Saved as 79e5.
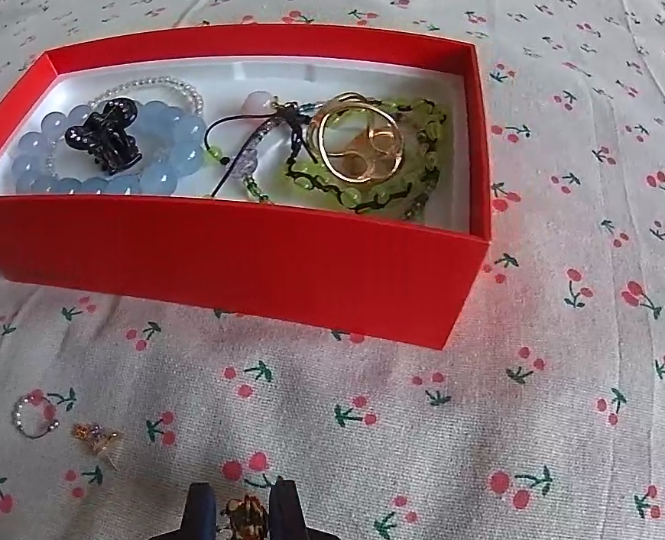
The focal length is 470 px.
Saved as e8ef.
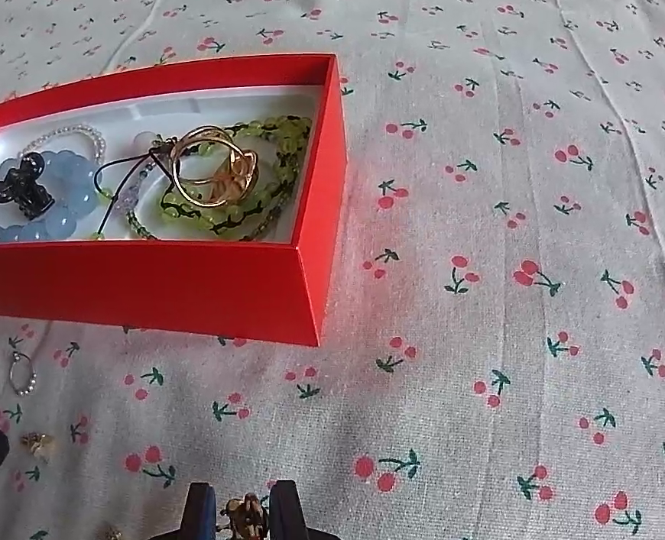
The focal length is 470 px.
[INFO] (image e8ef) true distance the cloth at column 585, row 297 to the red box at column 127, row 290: 6 inches
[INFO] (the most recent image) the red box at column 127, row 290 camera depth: 6 inches
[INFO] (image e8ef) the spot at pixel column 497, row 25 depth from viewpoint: 10 inches
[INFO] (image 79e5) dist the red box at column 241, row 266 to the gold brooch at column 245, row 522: 3 inches
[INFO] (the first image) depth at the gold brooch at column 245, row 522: 4 inches
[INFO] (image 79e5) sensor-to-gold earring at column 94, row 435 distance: 5 inches
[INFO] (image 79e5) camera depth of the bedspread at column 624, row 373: 5 inches
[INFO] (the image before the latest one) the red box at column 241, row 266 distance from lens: 5 inches
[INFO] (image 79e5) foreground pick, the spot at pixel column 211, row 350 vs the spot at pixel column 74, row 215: the spot at pixel column 74, row 215
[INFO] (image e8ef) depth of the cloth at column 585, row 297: 6 inches
